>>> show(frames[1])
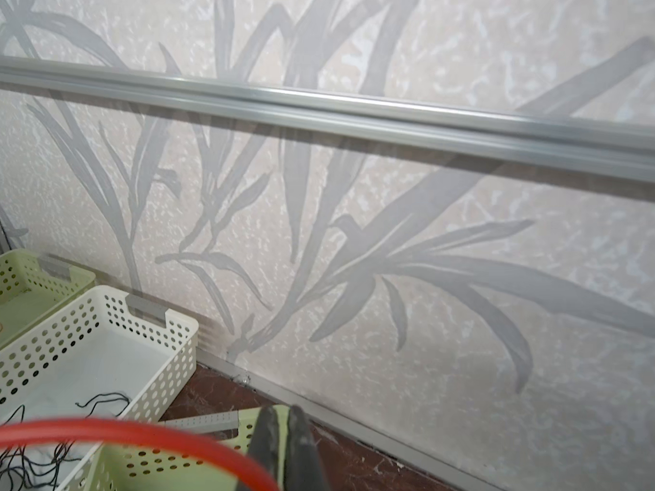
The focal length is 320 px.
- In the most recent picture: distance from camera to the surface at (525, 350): 0.376 metres
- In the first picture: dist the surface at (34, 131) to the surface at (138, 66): 0.271 metres
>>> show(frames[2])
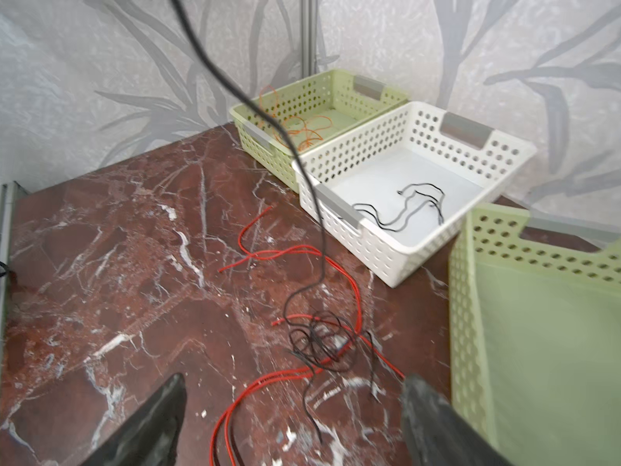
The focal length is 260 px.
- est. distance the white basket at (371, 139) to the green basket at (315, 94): 0.224 metres
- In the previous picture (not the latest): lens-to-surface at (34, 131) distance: 0.461 metres
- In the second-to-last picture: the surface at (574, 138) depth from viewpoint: 0.248 metres
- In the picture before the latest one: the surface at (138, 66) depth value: 0.362 metres
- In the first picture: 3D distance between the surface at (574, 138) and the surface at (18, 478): 0.614 metres
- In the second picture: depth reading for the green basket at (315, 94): 0.616 metres
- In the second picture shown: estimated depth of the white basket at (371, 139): 0.477 metres
